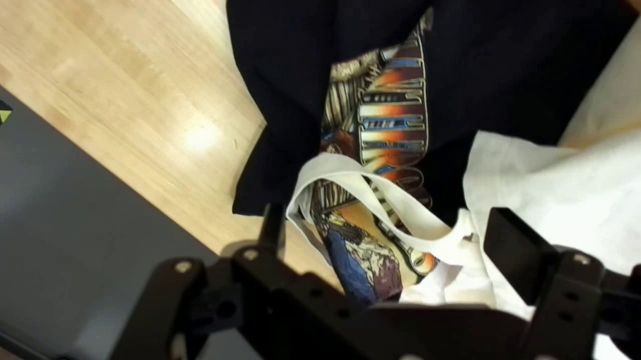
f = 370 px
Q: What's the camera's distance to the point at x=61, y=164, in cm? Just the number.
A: 140.8
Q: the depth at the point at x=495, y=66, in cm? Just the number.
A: 27.2
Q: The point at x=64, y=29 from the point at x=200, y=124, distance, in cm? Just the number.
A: 13.4
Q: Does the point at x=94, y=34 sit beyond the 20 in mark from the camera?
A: No.
